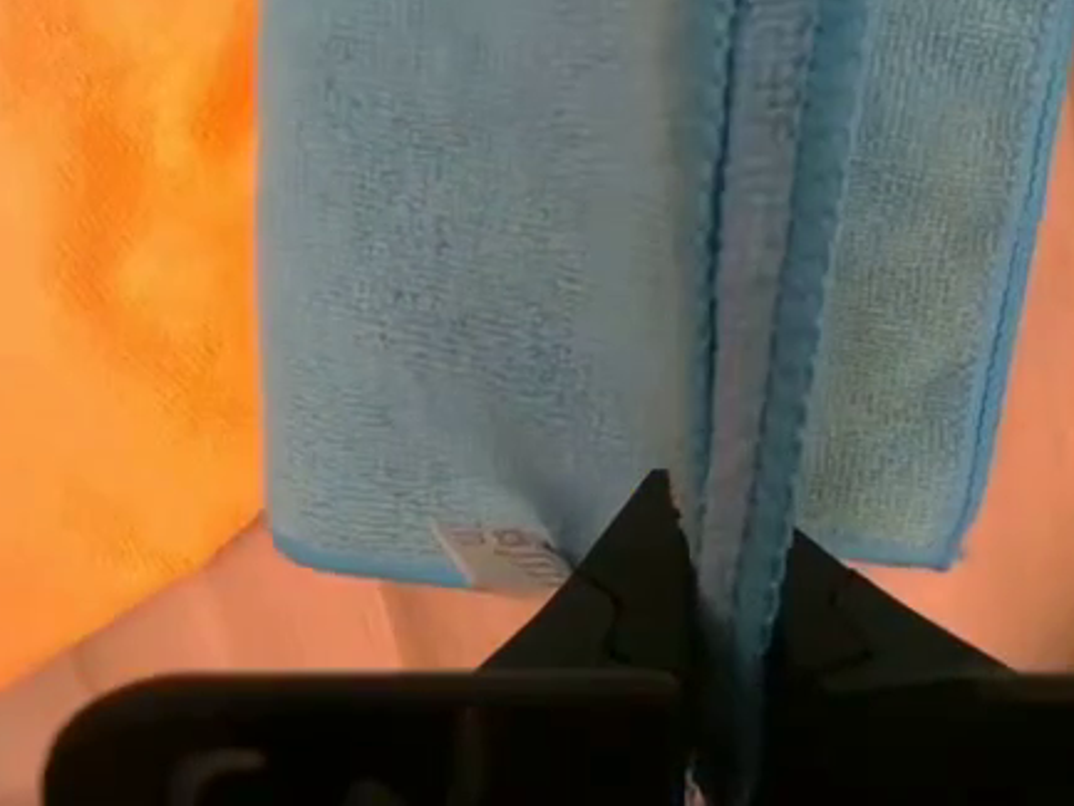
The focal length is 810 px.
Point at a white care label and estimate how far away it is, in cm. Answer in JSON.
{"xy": [507, 556], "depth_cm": 13.6}
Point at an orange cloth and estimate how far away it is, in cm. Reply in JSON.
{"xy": [48, 479], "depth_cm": 19.1}
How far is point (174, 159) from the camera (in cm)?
17.9
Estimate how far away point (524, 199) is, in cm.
12.6
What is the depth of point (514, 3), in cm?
12.2
